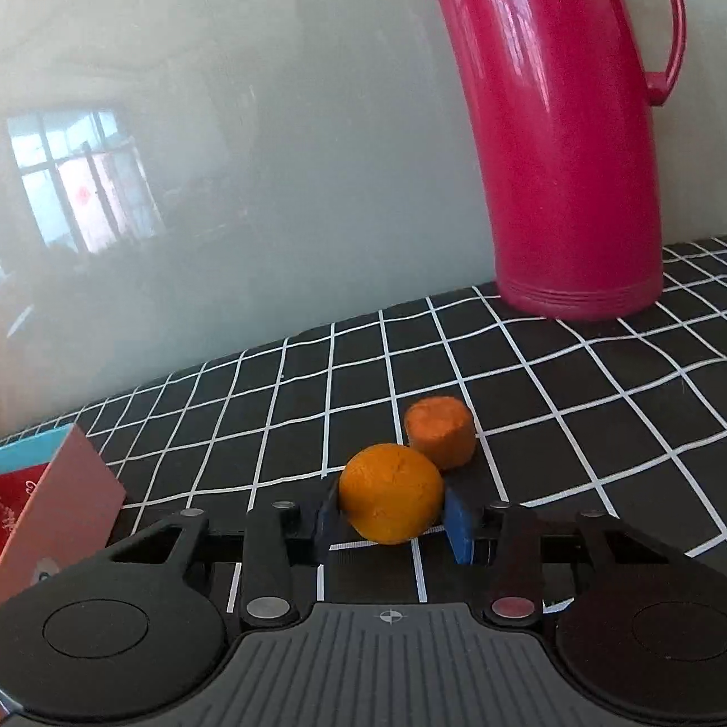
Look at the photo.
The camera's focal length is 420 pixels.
To fix the centring error on the box near [45, 498], should the camera be rotated right or left? left
In which direction, right or left, would the box near [45, 498] travel across the frame if it were brought toward the middle? right
